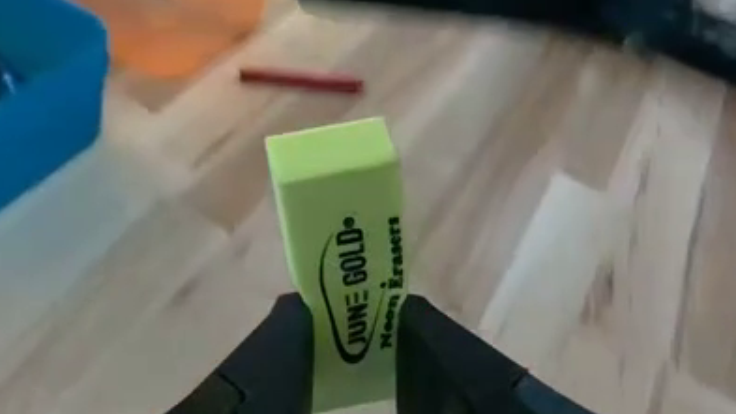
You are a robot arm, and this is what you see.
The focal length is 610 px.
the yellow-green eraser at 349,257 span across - 0.019m
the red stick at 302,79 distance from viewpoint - 0.406m
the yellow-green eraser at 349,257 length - 0.050m
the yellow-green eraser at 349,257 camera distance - 0.100m
